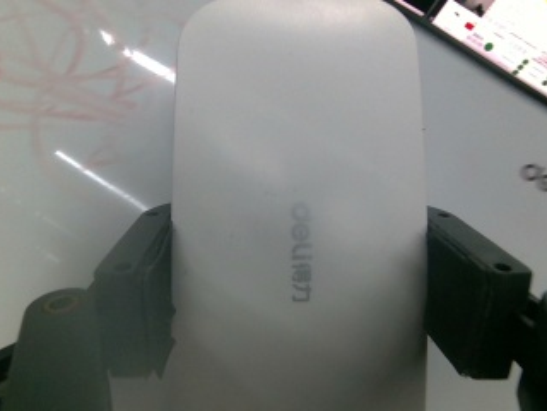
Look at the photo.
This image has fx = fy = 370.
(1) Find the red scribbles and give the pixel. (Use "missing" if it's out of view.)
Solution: [26, 77]
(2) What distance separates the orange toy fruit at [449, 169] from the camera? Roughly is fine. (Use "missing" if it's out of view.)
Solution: missing
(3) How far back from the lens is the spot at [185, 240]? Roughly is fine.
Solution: It's roughly 84 millimeters from the lens.
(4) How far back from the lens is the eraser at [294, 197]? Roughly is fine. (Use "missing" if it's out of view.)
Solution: About 84 millimeters.
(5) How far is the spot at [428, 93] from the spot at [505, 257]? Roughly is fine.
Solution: Around 66 millimeters, point to point.
